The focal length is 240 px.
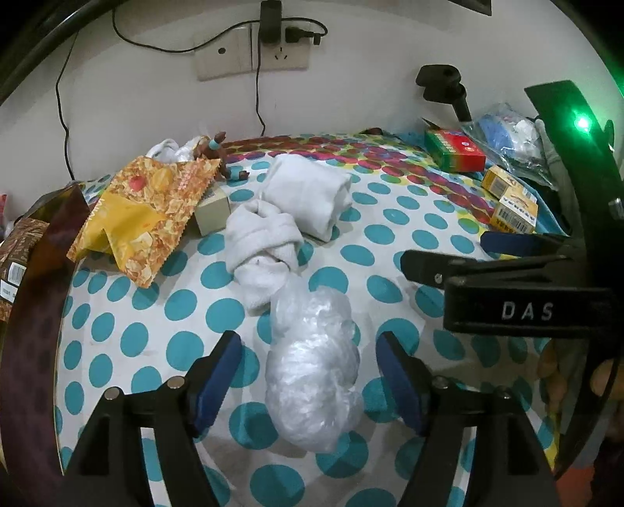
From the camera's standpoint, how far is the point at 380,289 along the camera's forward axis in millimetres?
148

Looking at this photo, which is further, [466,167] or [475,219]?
[466,167]

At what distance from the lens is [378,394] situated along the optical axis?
0.10 meters

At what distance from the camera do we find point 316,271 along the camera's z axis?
157 millimetres

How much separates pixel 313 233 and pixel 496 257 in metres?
0.17

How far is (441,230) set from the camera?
190mm

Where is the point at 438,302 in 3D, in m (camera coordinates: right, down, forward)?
(0.086, 0.022, 0.140)

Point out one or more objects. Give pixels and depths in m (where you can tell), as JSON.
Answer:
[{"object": "small brown figurine", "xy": [215, 154], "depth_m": 0.225}, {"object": "crumpled clear plastic bag", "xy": [312, 363]}, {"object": "polka-dot tablecloth", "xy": [187, 308], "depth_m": 0.136}, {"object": "small beige box", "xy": [213, 211], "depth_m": 0.170}]

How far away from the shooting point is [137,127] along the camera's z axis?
27.0 cm

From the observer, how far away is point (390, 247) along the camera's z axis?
0.569 ft

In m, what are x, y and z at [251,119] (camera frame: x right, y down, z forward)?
(-0.091, -0.240, 0.322)

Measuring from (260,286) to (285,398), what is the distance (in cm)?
6.7

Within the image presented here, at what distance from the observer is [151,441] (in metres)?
0.08

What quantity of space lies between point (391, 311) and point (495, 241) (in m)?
0.12

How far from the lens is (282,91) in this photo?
0.30 metres

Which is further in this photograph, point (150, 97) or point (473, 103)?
point (473, 103)

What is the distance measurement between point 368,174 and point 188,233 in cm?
20.1
